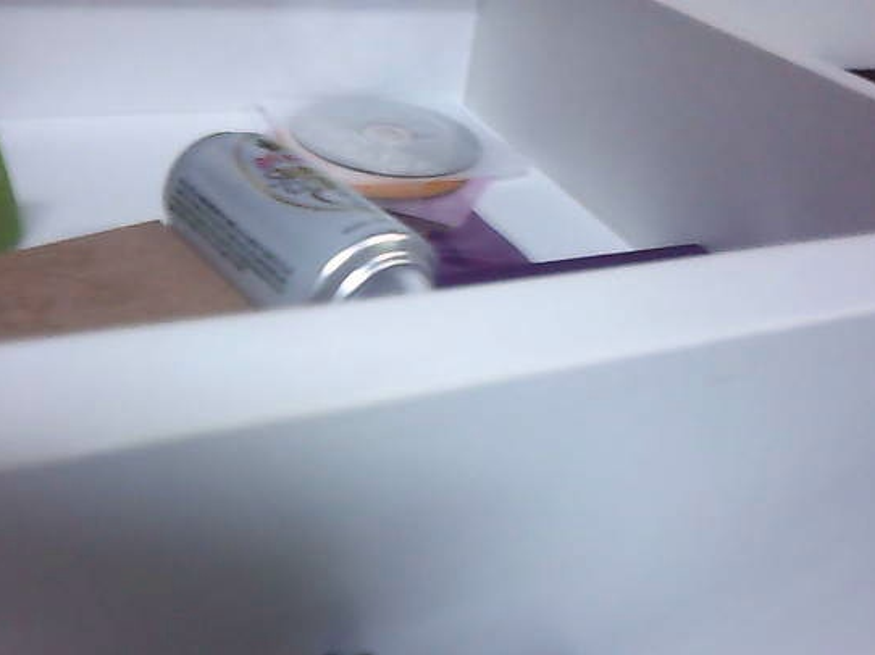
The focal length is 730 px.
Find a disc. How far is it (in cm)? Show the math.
Position in the image: (370, 136)
Opposite edges: (292, 119), (478, 156)
Apparent span = √((478 - 292)² + (156 - 119)²) = 190 px
Physical span ≈ 11.7 cm
Distance from the camera = focal length · physical span / apparent span = 730 · 11.7 / 190 = 45.0 cm
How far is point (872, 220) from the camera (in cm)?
27.5
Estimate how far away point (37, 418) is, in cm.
6.5
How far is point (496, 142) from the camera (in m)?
0.488
